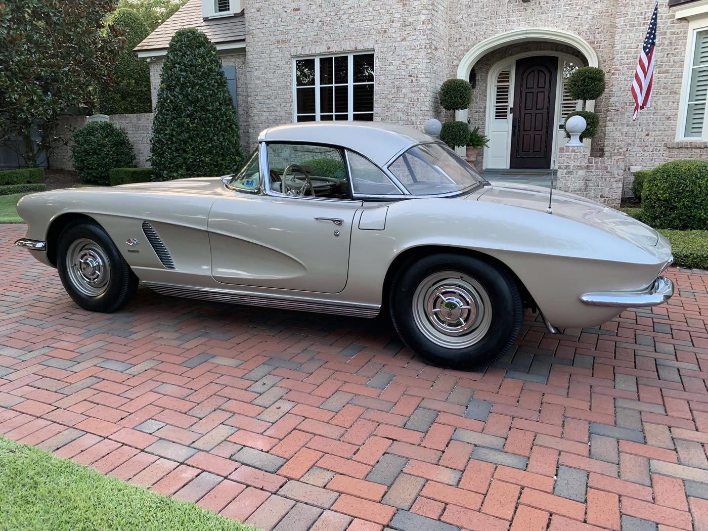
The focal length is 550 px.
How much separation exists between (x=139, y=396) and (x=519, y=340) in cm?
263

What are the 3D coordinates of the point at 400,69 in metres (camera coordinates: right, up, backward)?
(1.02, 4.30, -12.09)

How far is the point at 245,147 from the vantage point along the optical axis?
14.6m

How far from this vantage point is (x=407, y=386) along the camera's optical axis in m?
3.36

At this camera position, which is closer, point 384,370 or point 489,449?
point 489,449

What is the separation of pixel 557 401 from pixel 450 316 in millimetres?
793

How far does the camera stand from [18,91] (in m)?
13.1

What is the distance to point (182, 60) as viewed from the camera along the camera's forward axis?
12.2 meters

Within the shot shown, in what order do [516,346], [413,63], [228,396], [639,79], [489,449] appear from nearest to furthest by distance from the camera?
[489,449], [228,396], [516,346], [639,79], [413,63]

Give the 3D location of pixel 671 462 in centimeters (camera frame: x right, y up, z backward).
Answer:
(148, -92, -257)

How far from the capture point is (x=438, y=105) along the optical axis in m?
12.5

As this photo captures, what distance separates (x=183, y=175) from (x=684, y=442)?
37.8 ft

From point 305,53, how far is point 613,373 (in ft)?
37.8

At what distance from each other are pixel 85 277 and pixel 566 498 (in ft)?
13.4

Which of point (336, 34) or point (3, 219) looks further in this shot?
point (336, 34)

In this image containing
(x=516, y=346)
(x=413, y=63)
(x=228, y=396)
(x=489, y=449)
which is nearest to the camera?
(x=489, y=449)

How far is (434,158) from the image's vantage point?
160 inches

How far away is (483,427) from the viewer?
114 inches

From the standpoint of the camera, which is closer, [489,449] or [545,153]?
[489,449]

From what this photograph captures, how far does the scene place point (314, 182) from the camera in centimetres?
404

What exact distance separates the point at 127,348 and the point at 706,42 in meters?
10.8

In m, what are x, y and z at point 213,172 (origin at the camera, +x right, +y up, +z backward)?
(-3.19, 2.11, -12.49)

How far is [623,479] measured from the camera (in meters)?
2.45
